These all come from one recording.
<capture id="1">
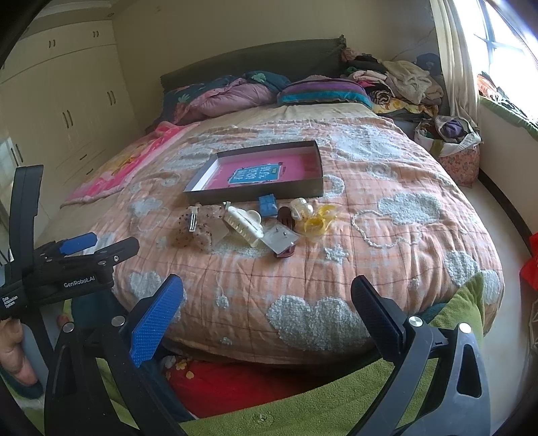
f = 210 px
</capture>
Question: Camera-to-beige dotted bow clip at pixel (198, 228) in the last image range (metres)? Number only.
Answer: 0.341

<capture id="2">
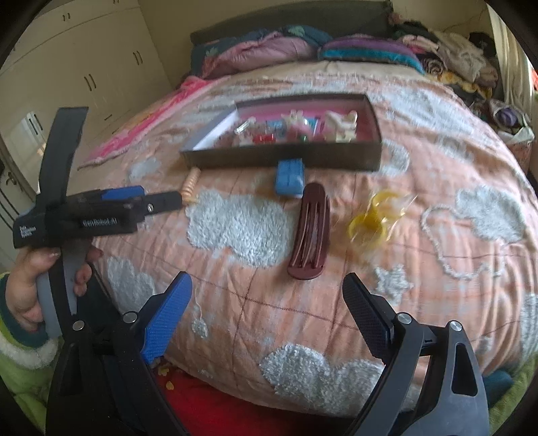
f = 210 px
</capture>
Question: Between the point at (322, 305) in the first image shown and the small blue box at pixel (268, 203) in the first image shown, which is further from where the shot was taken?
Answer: small blue box at pixel (268, 203) in the first image shown

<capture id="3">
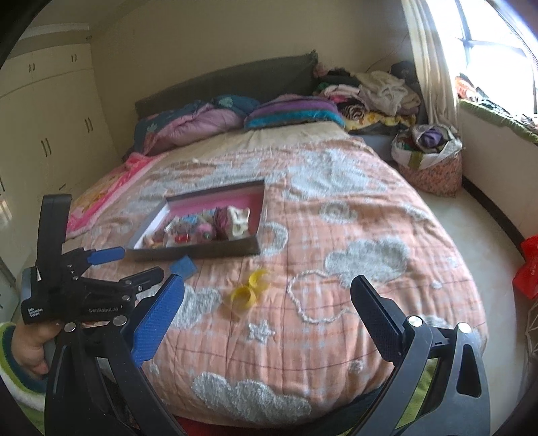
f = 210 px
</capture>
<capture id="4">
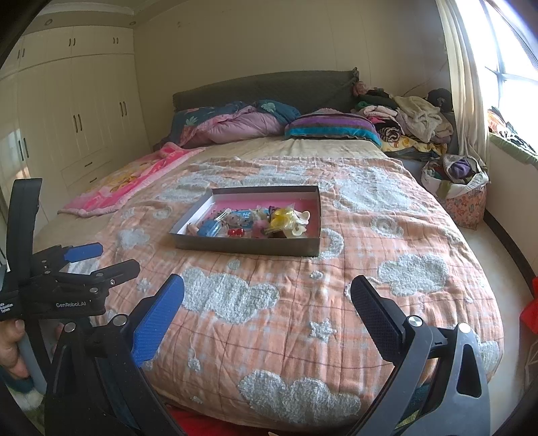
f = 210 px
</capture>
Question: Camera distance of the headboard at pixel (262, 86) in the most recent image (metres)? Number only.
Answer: 1.883

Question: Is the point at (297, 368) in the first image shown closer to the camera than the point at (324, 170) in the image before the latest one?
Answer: yep

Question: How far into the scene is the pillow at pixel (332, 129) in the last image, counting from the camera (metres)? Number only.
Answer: 1.177

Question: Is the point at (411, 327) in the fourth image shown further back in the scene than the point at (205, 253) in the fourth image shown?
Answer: nope

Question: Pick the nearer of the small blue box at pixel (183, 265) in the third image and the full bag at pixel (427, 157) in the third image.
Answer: small blue box

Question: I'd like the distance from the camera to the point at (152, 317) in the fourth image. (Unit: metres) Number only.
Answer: 0.073

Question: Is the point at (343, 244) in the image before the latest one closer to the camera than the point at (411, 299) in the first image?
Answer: nope

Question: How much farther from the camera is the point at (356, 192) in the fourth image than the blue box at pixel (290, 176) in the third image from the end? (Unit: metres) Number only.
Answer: 0.323

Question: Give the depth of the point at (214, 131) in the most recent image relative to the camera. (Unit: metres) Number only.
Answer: 1.392

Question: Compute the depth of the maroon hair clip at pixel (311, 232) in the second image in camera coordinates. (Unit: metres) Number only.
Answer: 0.193

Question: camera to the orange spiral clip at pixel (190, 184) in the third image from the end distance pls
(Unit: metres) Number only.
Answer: 0.276

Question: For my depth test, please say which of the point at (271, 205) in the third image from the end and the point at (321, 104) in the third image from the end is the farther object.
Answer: point at (321, 104) in the third image from the end

